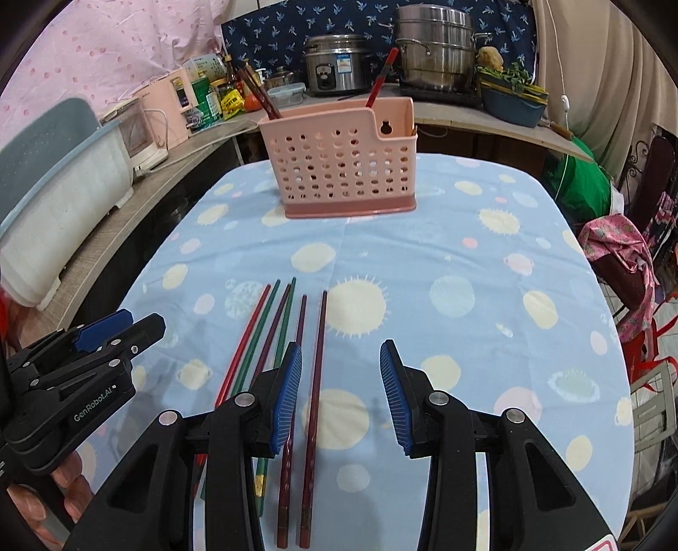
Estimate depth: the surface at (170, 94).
49.7 centimetres
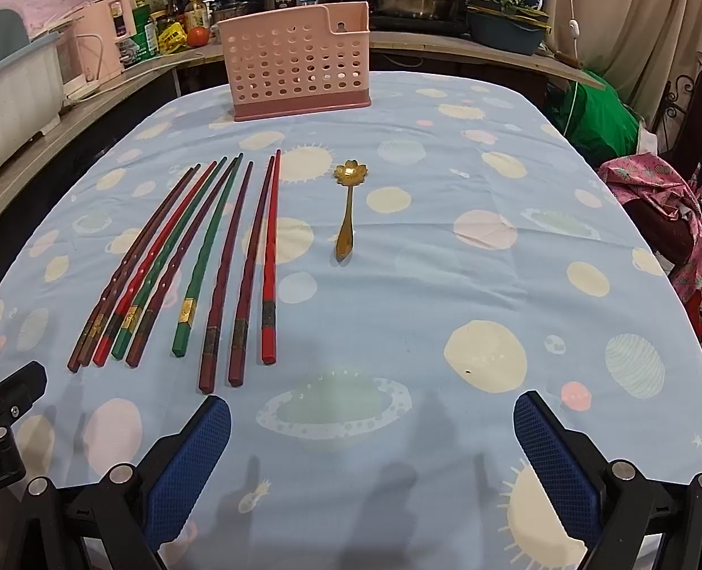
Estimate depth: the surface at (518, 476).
13.3 centimetres
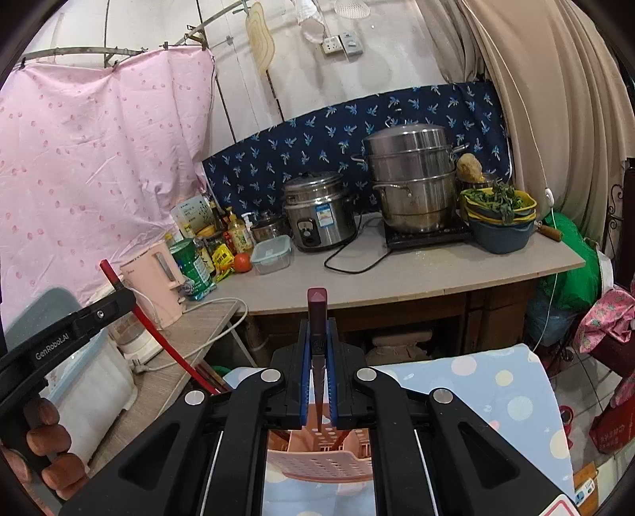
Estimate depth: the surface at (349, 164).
99.4 centimetres
